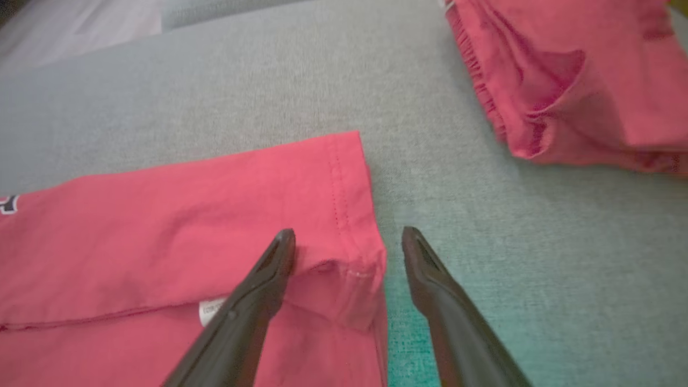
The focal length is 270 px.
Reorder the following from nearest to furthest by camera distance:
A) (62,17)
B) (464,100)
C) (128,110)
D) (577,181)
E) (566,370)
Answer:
1. (566,370)
2. (577,181)
3. (464,100)
4. (128,110)
5. (62,17)

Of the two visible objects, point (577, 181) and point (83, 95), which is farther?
point (83, 95)

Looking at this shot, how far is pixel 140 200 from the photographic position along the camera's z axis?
0.14 meters

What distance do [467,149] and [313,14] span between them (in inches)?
7.96

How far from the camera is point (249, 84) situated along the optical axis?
0.19 meters

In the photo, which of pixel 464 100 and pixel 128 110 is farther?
pixel 128 110

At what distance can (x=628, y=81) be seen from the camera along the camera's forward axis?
0.12 meters

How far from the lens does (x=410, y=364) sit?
0.11 meters

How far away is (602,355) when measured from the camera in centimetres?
10.5

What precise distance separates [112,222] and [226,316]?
11.7cm

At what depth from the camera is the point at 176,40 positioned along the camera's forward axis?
0.827 ft

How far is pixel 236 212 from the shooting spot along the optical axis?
0.420 ft

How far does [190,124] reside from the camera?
180 mm

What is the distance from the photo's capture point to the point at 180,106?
191 millimetres

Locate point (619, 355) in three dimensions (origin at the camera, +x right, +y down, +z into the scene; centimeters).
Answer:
(11.5, 5.9, 10.4)

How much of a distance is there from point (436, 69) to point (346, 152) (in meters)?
0.10

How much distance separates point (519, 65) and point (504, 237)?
0.08 metres

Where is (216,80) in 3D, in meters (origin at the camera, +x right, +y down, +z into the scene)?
(-0.099, -0.104, 0.202)

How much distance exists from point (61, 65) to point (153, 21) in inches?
47.81

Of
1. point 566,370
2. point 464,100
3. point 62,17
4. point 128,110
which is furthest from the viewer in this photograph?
point 62,17

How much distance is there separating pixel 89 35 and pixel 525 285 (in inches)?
74.14

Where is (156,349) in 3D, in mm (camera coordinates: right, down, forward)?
(-85, 61, 116)

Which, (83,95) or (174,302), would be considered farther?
(83,95)
